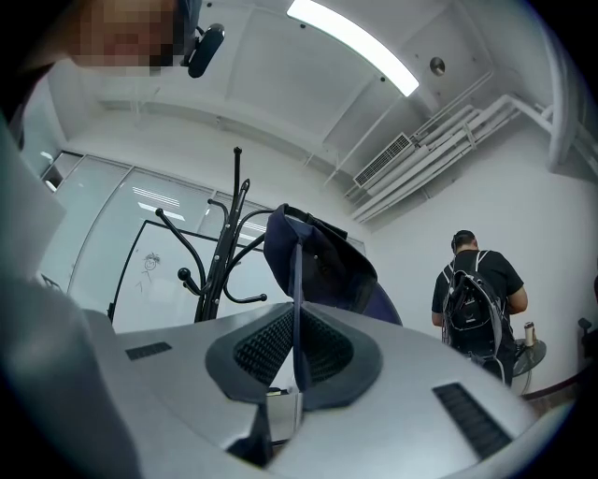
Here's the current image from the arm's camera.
Query: What distance is the spot at pixel (292, 174) from the camera at?
A) 365 centimetres
B) 205 centimetres
C) 651 centimetres
D) 1162 centimetres
Result: B) 205 centimetres
Query: Looking from the camera, how much further away is the spot at pixel (405, 273) than the spot at pixel (186, 302)?
A) 370 centimetres
B) 139 centimetres
C) 86 centimetres
D) 227 centimetres
Result: C) 86 centimetres
Query: In terms of distance to the camera, which is greater: the spot at pixel (406, 253) or the spot at pixel (245, 279)?
A) the spot at pixel (406, 253)
B) the spot at pixel (245, 279)
Result: A) the spot at pixel (406, 253)
Query: I want to know how far the spot at pixel (377, 185) is from the camera.
A) 88 centimetres
B) 22 centimetres
C) 175 centimetres
D) 44 centimetres
Result: C) 175 centimetres
